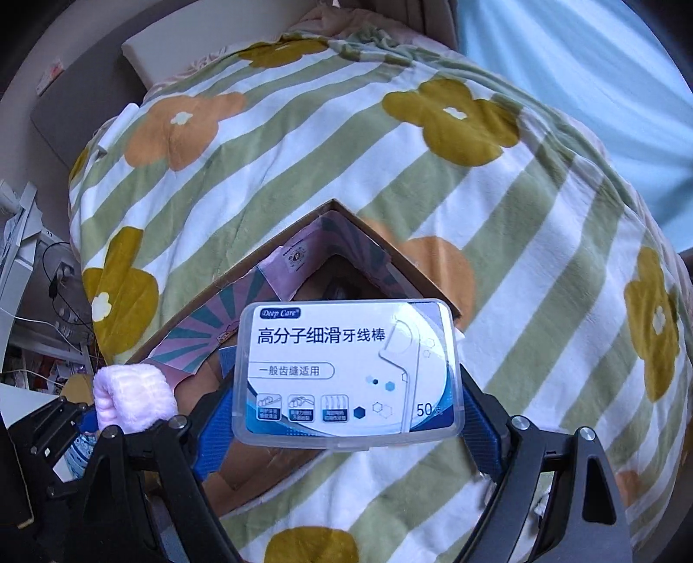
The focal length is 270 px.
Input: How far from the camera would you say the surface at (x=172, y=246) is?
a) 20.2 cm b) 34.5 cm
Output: b
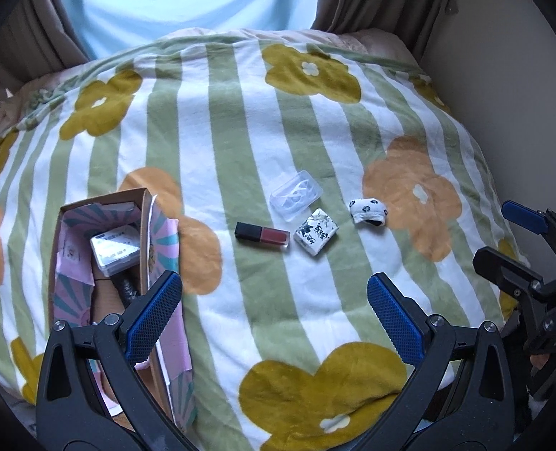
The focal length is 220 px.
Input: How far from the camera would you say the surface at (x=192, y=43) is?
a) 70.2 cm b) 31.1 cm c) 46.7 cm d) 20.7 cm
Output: c
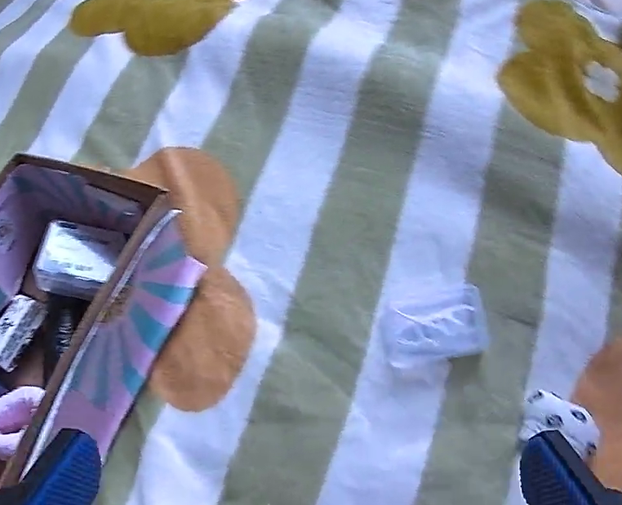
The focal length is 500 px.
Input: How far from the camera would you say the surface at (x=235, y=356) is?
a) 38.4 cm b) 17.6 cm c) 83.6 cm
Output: a
